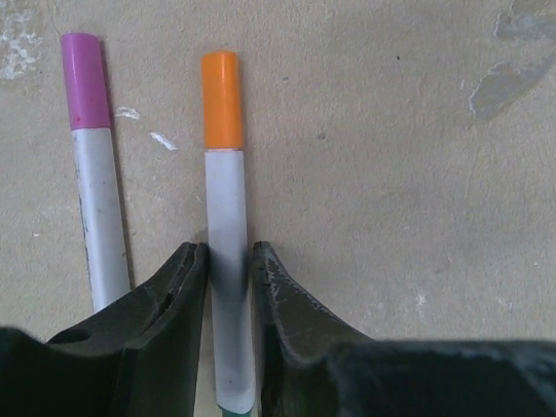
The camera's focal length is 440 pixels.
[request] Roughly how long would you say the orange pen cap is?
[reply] around 30 mm
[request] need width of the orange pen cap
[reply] around 11 mm
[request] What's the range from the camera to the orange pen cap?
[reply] around 140 mm
